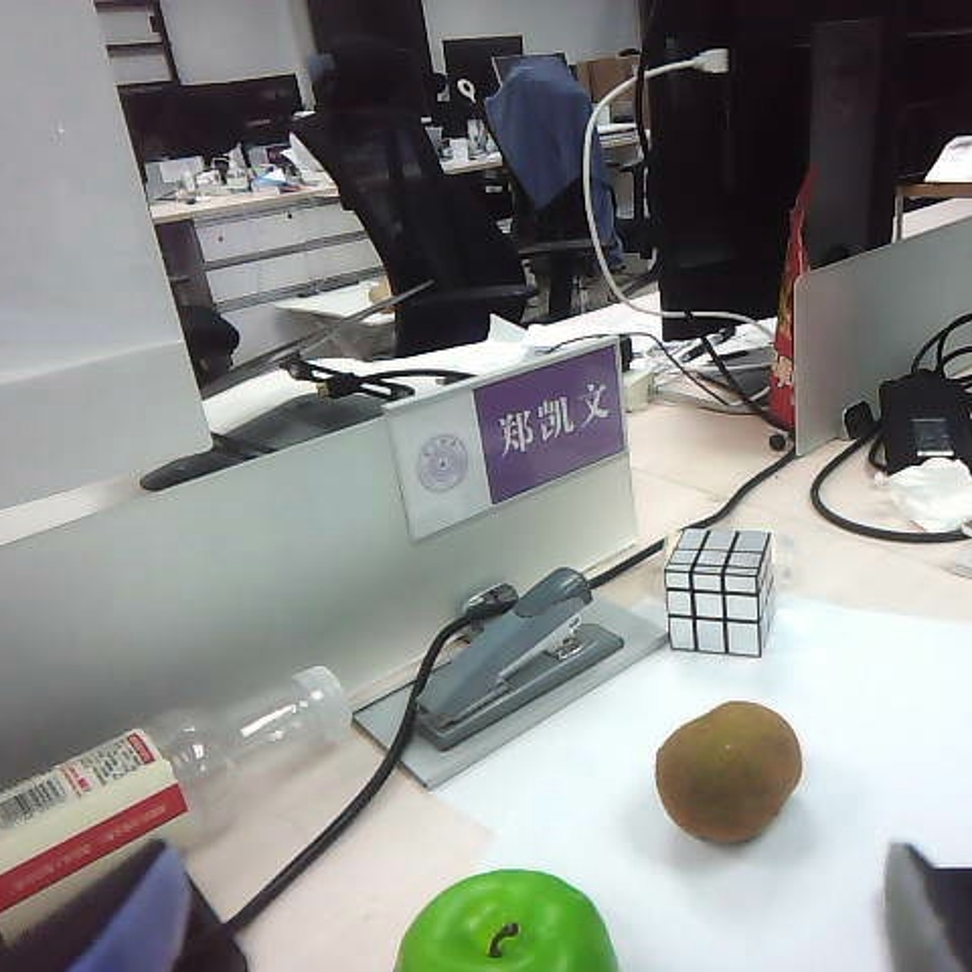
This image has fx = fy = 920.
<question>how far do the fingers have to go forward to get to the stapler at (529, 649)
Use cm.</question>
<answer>about 35.6 cm</answer>
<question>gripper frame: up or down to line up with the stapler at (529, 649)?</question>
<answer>down</answer>
